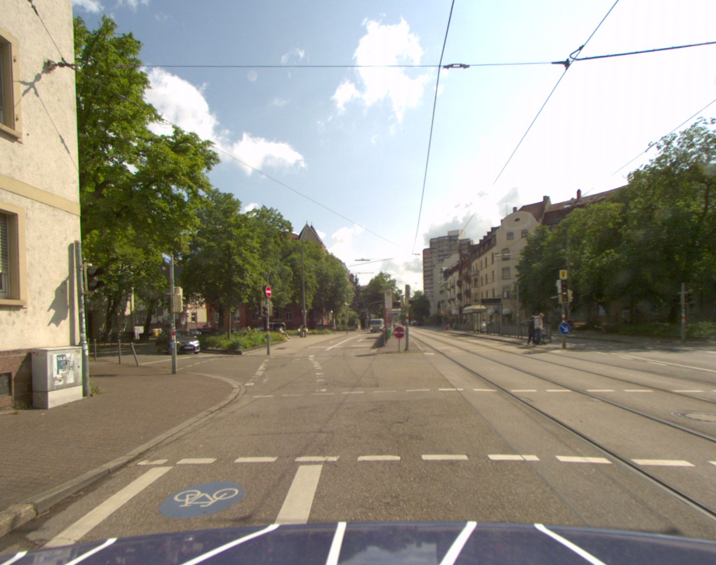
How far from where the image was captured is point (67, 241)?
310 inches

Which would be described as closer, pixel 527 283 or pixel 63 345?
pixel 63 345

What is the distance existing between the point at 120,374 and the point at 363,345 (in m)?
15.8

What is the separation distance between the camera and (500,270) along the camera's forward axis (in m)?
70.7

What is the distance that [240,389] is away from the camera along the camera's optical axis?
10488mm

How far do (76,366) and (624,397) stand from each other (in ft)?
36.1

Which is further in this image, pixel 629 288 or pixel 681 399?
pixel 629 288

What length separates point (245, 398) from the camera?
29.7ft

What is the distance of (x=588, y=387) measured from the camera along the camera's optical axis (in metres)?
8.85

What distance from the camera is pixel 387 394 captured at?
27.8 ft

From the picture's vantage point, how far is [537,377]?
1038cm

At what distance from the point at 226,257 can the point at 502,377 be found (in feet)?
90.2

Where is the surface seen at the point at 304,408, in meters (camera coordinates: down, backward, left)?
(2.58, -7.55, 1.11)

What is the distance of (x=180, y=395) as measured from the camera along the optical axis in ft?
29.9

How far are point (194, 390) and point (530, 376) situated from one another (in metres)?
9.27

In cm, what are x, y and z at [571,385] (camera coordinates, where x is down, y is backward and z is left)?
(251, -924, -513)

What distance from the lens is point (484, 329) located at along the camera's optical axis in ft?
125

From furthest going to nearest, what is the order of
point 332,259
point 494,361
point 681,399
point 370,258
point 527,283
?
point 332,259 → point 527,283 → point 370,258 → point 494,361 → point 681,399

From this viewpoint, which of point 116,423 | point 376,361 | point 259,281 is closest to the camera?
point 116,423

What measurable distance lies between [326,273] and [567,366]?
43.7 metres

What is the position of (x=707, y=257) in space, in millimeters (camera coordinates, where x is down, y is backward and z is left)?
(-1416, -26082, -22463)

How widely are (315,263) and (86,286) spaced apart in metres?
48.9

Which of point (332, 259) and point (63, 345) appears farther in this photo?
point (332, 259)
